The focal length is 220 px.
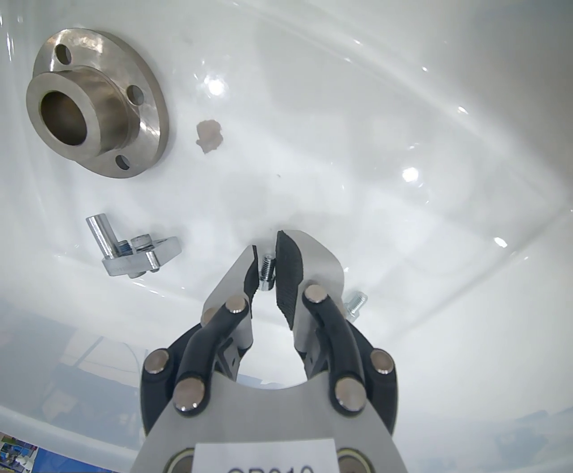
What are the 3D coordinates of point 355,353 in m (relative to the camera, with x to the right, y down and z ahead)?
(0.024, 0.037, 0.068)

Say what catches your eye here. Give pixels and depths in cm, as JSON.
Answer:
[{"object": "bracket", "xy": [133, 256], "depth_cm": 12.3}, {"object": "small bolt", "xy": [266, 275], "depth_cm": 13.6}, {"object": "flange", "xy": [96, 102], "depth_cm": 7.7}]

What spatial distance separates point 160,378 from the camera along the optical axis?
2.56 inches

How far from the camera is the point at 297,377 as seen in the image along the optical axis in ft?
0.790

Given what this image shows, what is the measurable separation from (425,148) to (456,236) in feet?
0.191

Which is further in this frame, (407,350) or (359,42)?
(407,350)

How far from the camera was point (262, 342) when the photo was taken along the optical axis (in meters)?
0.202

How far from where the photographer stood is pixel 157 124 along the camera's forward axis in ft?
0.301

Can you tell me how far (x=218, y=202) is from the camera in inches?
4.61

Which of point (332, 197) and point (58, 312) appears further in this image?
point (58, 312)

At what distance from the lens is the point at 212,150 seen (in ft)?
0.337

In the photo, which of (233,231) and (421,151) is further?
(233,231)

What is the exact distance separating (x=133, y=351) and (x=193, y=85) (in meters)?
0.257

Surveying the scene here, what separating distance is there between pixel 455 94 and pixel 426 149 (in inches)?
0.94

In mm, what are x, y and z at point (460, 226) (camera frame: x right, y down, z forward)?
(102, -6, 117)

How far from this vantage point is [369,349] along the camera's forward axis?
7.4 centimetres

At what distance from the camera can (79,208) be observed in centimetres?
12.5

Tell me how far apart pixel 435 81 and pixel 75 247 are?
22.8cm
